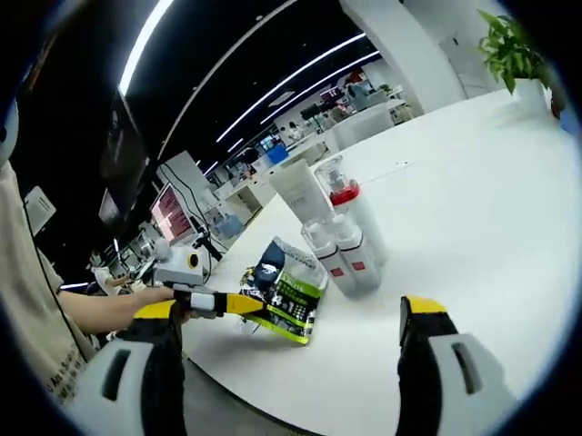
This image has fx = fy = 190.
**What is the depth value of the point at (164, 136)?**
Approximately 326.8 cm.

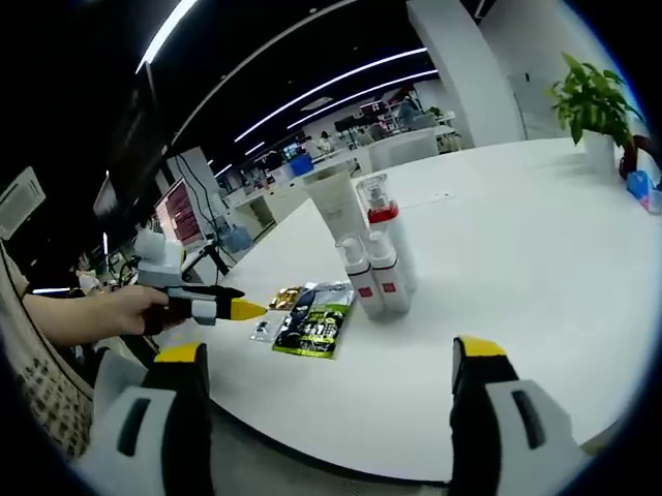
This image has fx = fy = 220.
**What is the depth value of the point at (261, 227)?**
Approximately 405.9 cm.

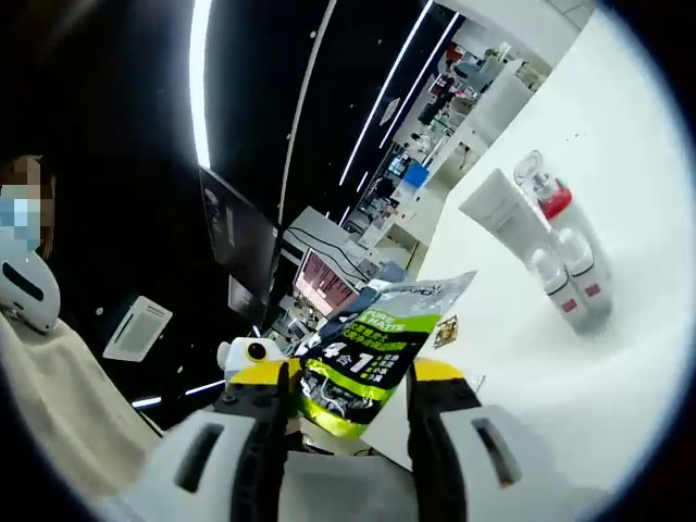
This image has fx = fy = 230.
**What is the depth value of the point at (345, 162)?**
Approximately 507.8 cm.

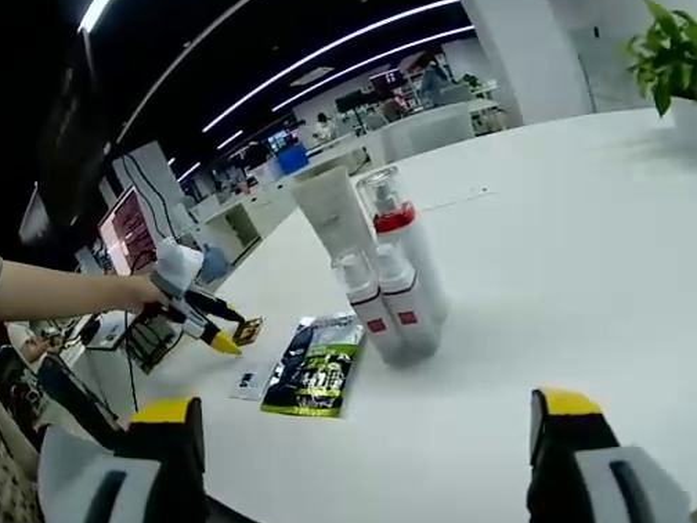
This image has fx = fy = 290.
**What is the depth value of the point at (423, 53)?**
Approximately 445.0 cm.

